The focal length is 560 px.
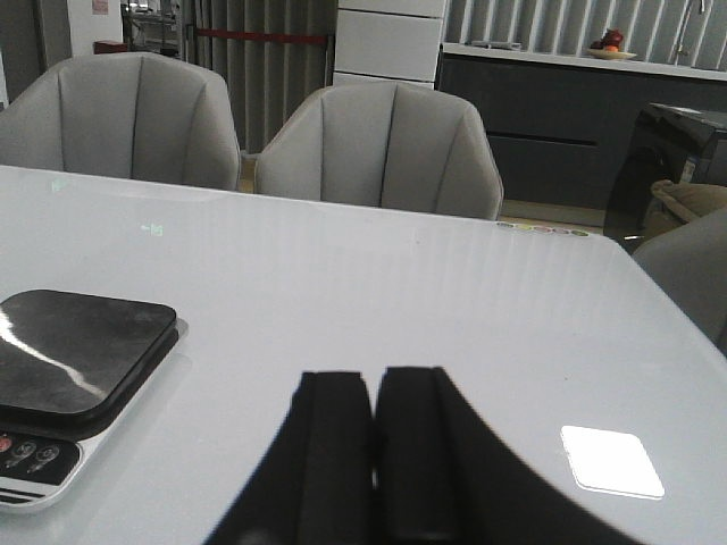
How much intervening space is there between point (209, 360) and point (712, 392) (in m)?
0.436

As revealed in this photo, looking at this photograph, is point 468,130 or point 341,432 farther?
point 468,130

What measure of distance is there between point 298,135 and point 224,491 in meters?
0.876

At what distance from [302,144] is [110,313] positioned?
2.440ft

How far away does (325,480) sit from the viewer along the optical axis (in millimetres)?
82

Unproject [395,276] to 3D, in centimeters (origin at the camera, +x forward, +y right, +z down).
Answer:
(65.6, 4.2, 2.0)

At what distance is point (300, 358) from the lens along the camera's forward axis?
47.9cm

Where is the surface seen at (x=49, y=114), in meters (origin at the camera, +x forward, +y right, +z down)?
(1.131, -0.622, -0.291)

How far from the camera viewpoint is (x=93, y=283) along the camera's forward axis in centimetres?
57.2

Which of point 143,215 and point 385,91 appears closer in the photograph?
point 143,215

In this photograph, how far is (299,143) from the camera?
3.695 feet

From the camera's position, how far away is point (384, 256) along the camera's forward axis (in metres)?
0.712

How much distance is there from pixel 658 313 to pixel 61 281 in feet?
2.095

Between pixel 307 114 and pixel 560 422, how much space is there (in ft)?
2.815

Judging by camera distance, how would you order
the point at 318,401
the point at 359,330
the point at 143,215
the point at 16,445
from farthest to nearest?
the point at 143,215
the point at 359,330
the point at 16,445
the point at 318,401

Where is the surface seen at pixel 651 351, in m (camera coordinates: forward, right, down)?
(0.550, 0.284, 0.090)

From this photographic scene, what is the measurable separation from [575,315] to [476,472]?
571mm

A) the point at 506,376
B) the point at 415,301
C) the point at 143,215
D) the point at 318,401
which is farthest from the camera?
the point at 143,215

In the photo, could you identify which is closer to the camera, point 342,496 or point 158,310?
point 342,496

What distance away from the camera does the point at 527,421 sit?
0.431 metres

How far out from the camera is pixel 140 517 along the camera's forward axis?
317 mm

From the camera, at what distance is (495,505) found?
0.239 feet

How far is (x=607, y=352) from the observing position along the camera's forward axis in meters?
0.540
